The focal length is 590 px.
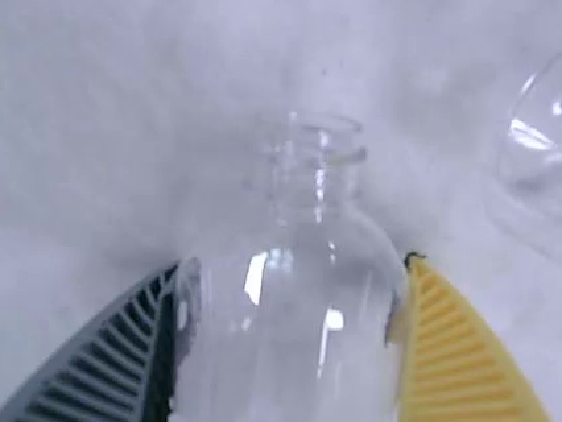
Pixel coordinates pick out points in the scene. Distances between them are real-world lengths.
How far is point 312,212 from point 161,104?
42 millimetres

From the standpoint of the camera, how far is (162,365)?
11.5 cm

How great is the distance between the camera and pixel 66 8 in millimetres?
111

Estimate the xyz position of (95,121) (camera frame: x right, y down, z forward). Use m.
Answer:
(-0.037, -0.018, 0.118)

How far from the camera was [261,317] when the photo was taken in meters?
0.13

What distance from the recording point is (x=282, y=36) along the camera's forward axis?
113mm

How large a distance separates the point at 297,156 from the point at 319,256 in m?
0.02

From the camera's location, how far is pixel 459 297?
0.13 meters

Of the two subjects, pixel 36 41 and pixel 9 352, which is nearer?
pixel 36 41

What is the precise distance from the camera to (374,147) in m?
0.12

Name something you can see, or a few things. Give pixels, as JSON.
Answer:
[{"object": "clear plastic bottle", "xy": [280, 343]}]

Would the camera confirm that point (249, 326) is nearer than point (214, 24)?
No

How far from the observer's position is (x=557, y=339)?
0.14m

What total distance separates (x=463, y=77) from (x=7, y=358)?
116 millimetres

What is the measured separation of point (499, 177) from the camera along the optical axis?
0.12 m

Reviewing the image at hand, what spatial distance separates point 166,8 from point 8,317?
0.08m

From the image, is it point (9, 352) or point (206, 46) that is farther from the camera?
point (9, 352)

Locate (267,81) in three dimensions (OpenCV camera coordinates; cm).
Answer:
(-0.3, -2.6, 11.6)
